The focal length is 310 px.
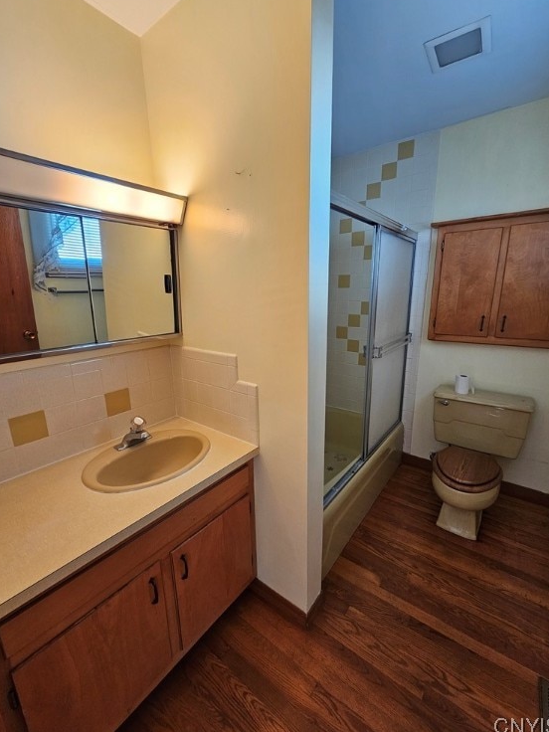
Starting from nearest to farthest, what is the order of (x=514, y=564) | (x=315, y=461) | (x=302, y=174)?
(x=302, y=174), (x=315, y=461), (x=514, y=564)

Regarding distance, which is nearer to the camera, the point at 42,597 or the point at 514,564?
the point at 42,597

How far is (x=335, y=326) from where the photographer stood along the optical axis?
7.54 ft

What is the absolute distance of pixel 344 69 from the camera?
1.43 metres

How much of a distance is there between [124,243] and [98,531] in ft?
3.50

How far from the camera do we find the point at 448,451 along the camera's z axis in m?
2.01

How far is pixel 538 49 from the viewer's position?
52.4 inches

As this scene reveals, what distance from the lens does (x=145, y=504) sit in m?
0.97

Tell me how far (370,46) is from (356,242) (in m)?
0.93

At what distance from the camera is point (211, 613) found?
1.24 metres

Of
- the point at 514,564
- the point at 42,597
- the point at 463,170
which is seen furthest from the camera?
the point at 463,170

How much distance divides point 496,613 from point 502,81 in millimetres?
2574

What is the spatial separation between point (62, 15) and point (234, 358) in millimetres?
1324

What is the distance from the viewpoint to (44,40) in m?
1.05

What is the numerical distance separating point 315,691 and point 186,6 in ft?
8.36

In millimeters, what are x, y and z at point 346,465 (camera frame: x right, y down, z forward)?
(468, 649, 1980)

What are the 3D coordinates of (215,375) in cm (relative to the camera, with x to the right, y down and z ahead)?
(-27, 4, 140)

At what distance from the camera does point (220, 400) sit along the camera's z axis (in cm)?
141

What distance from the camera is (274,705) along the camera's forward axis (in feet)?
3.60

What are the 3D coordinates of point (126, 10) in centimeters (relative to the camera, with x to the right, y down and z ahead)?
(-55, -132, 115)

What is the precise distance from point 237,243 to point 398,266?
1294 millimetres

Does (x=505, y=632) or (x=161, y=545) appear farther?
(x=505, y=632)

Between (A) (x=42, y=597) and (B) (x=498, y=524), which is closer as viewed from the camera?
(A) (x=42, y=597)
